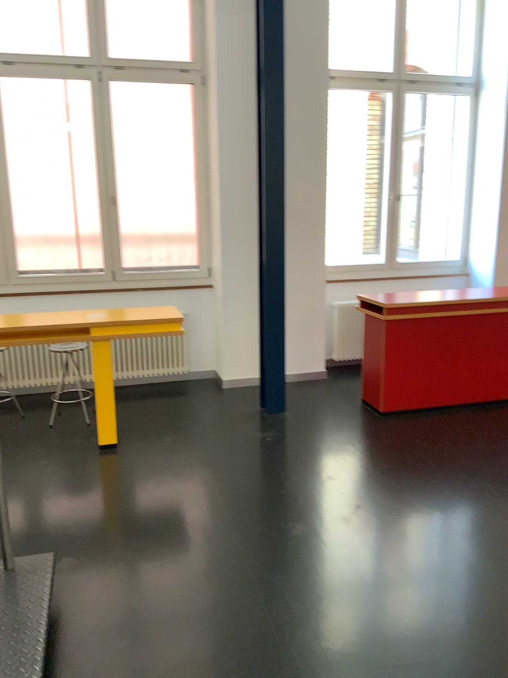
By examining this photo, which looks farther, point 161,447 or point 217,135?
point 217,135

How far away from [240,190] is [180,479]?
2.59 meters

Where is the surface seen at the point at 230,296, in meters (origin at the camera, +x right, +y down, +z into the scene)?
(-0.20, -0.31, 5.00)

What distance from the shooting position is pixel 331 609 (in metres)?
2.27

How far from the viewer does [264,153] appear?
13.6 ft

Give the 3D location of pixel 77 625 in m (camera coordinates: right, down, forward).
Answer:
(-0.68, 1.14, 2.19)

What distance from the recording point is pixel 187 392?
498 centimetres

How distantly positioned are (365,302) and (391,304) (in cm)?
21

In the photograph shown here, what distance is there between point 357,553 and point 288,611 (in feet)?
1.69

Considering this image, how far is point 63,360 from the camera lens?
168 inches

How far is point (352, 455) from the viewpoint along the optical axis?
367 centimetres

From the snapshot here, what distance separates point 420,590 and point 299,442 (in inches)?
62.9

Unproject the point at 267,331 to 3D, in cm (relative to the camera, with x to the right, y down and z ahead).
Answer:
(11, 0, 437)

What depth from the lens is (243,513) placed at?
2.97 metres

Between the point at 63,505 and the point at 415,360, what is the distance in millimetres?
2771

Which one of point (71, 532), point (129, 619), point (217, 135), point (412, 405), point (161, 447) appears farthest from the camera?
point (217, 135)

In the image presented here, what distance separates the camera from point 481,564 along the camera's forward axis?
254cm

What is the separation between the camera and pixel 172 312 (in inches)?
153

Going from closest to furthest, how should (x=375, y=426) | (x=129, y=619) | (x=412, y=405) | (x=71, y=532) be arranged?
1. (x=129, y=619)
2. (x=71, y=532)
3. (x=375, y=426)
4. (x=412, y=405)

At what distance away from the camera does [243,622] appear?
220 centimetres

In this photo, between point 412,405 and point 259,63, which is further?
point 412,405

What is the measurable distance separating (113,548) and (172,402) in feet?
6.80

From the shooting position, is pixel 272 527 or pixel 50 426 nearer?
pixel 272 527
